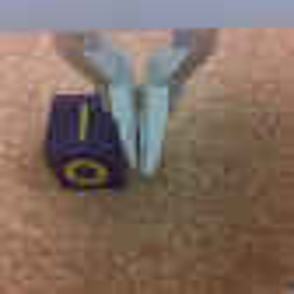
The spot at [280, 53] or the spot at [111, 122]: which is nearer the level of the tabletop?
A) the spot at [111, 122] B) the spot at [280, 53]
B)
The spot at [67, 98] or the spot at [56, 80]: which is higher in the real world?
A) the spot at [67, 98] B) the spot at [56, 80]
A)
